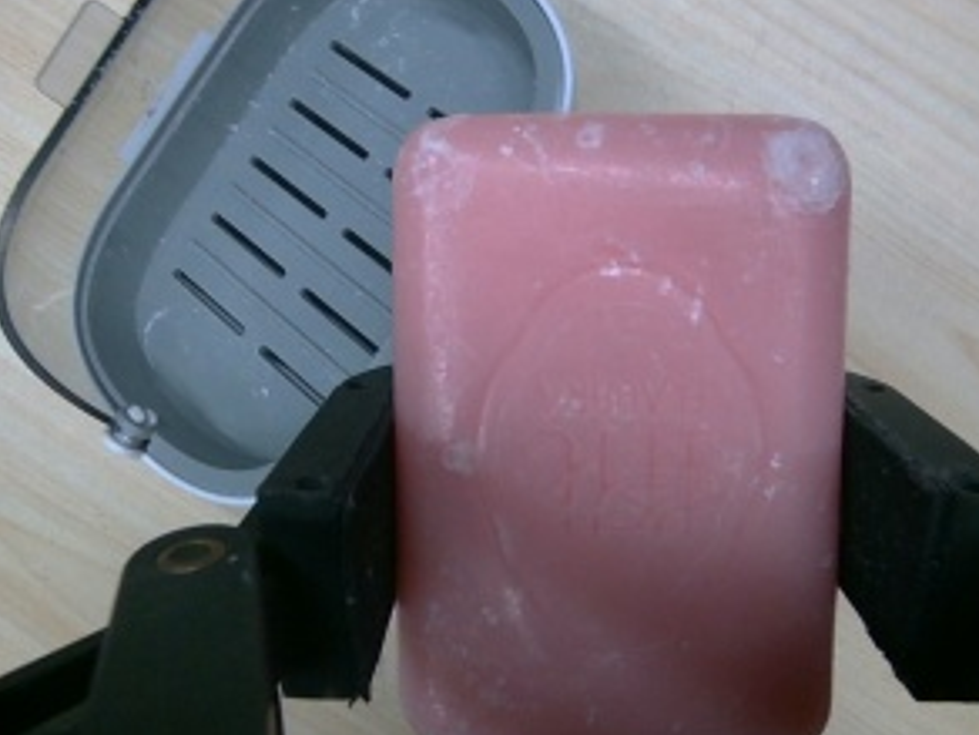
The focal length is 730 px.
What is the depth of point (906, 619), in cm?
7.4
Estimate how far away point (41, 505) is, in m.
0.208
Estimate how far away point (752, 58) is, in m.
0.193
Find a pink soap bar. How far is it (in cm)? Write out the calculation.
Pixel: (621, 243)
Opposite edges: (397, 435), (839, 441)
Span in pixels = √((839 - 397)² + (441 - 435)²) = 442 px
Actual span ≈ 5.0 cm
Depth = focal length × actual span / span in pixels = 730 × 5.0 / 442 = 8.3 cm
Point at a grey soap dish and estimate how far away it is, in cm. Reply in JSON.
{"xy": [192, 246], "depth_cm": 17.3}
